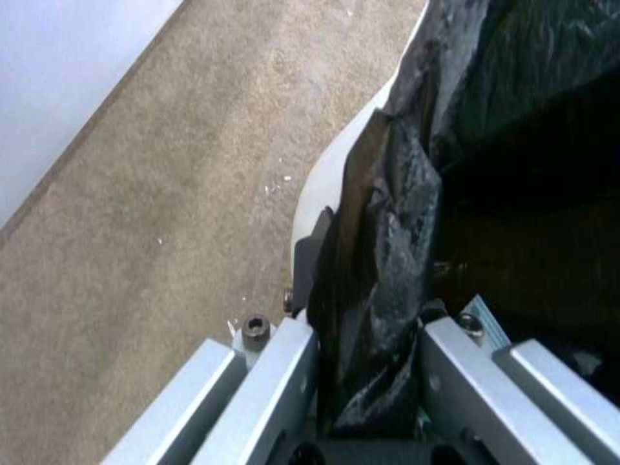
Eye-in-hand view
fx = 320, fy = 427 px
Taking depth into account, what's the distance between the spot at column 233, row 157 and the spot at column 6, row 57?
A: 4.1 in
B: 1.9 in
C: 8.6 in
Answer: C
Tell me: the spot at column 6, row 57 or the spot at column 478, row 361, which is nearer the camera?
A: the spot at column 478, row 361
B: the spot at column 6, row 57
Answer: A
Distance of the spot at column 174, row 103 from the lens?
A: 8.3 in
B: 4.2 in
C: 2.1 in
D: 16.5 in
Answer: D
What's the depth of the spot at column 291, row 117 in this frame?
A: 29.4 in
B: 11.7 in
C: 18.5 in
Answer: C
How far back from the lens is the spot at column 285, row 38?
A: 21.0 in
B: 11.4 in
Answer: A
